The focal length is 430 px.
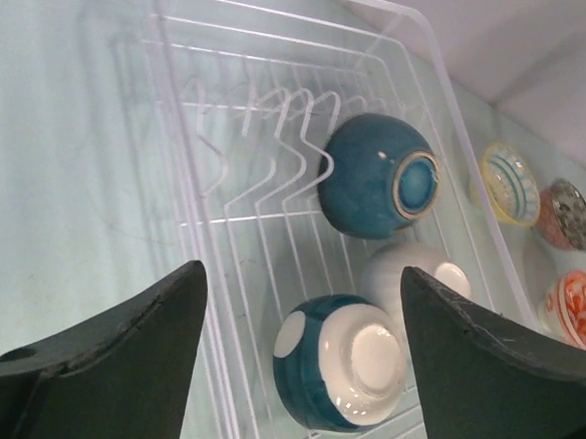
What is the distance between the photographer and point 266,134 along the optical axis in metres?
0.452

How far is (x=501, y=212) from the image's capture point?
57.6 cm

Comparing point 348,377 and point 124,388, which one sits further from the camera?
point 348,377

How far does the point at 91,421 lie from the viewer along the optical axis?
7.3cm

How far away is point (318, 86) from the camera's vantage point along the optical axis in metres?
0.513

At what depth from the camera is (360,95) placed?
547 millimetres

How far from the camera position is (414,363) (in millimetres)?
131

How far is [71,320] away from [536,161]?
2.444 ft

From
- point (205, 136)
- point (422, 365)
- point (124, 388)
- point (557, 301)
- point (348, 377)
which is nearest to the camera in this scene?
point (124, 388)

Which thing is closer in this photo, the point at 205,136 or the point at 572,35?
the point at 205,136

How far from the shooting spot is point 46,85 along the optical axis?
1.148 ft

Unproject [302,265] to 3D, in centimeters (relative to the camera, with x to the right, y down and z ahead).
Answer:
(1.0, 4.5, 42.3)

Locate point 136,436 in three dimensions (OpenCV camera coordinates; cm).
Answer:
(-3.3, 4.6, 9.1)

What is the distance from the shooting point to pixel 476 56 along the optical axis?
0.627 meters

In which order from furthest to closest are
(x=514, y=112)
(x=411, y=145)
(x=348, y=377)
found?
(x=514, y=112) > (x=411, y=145) > (x=348, y=377)

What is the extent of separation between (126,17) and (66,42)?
65mm

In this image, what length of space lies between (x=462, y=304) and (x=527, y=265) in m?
0.614

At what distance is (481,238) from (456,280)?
22.4cm

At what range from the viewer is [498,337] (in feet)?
0.275

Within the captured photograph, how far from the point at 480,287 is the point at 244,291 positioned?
33.9 cm

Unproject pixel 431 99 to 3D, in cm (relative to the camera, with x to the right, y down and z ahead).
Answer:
(20.4, -17.6, 62.7)

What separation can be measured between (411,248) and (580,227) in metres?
0.409

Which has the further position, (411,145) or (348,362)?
(411,145)
